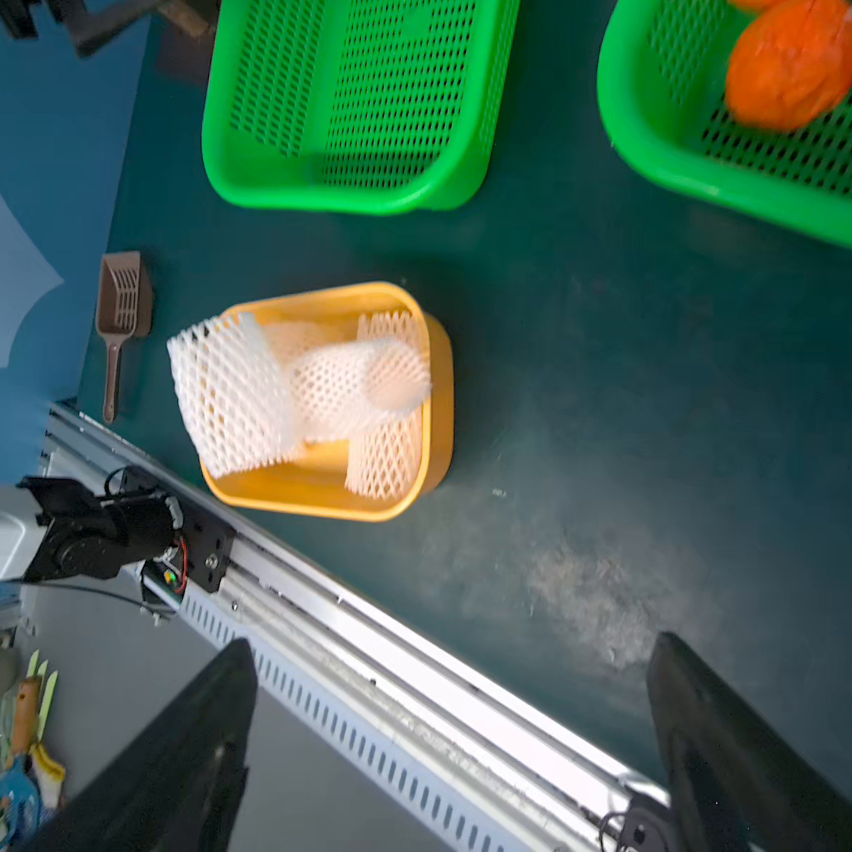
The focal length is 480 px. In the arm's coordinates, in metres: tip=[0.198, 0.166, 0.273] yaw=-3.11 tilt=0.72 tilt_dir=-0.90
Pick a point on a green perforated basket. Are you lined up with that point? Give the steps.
Green perforated basket: at (849, 179)
Going straight down, the gripper lands at: (626, 514)
Gap right in the picture: about 0.130 m
Gap up in the picture: about 0.187 m
Picture right, in the arm's axes = (cos(yaw), sin(yaw)) = (cos(-3.11), sin(-3.11)) = (-1.000, -0.032)
Picture up, in the arm's axes = (-sin(yaw), cos(yaw)) = (0.032, -1.000)
Move = gap right * picture right + gap up * picture up = 0.130 * (-1.000, -0.032) + 0.187 * (0.032, -1.000) = (-0.124, -0.191) m
New position = tip + move = (0.198, 0.166) + (-0.124, -0.191) = (0.074, -0.025) m
Length of the move = sqrt((-0.124)^2 + (-0.191)^2) = 0.228 m
Lined up (within 0.02 m)? 0.228 >= 0.02, so no
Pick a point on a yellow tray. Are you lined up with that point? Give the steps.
Yellow tray: at (300, 486)
Going straight down, the gripper lands at: (626, 514)
Gap right in the picture: about -0.276 m
Gap up in the picture: about 0.009 m
Picture right, in the arm's axes = (cos(yaw), sin(yaw)) = (cos(-3.11), sin(-3.11)) = (-1.000, -0.032)
Picture up, in the arm's axes = (-sin(yaw), cos(yaw)) = (0.032, -1.000)
Move = gap right * picture right + gap up * picture up = -0.276 * (-1.000, -0.032) + 0.009 * (0.032, -1.000) = (0.276, 0.000) m
New position = tip + move = (0.198, 0.166) + (0.276, 0.000) = (0.474, 0.166) m
Length of the move = sqrt(0.276^2 + 0.000^2) = 0.276 m
Lined up (within 0.02 m)? 0.276 >= 0.02, so no
